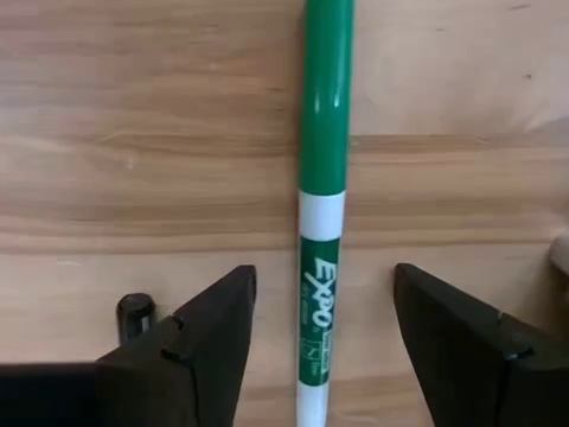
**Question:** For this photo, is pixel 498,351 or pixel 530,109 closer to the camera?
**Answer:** Pixel 498,351

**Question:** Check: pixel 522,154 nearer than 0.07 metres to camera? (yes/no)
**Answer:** No

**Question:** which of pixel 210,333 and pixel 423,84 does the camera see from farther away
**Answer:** Pixel 423,84

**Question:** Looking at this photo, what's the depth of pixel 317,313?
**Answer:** 0.103 metres

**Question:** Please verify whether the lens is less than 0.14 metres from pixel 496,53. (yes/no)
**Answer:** Yes

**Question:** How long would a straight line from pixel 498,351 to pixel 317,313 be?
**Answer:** 0.051 metres

